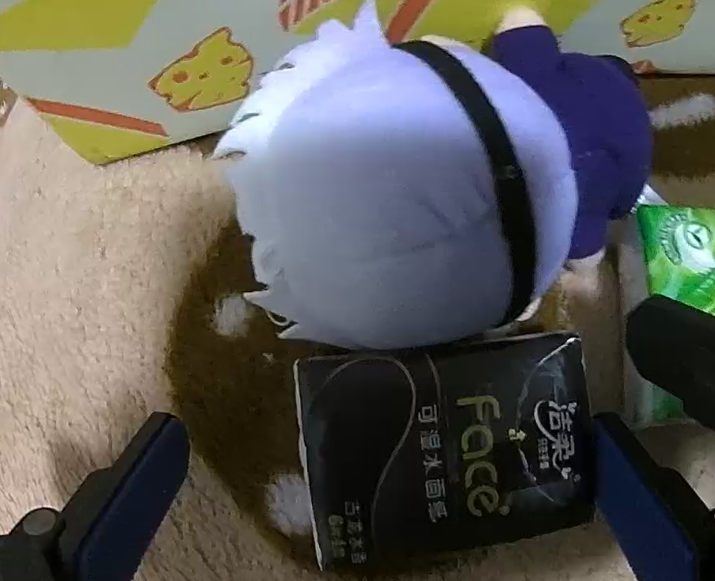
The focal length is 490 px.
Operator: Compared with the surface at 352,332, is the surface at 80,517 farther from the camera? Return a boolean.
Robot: False
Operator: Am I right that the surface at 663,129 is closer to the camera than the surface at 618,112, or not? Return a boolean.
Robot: False
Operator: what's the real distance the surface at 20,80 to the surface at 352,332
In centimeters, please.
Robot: 10.3 centimeters.
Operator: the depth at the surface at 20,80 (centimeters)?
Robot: 9.2 centimeters.
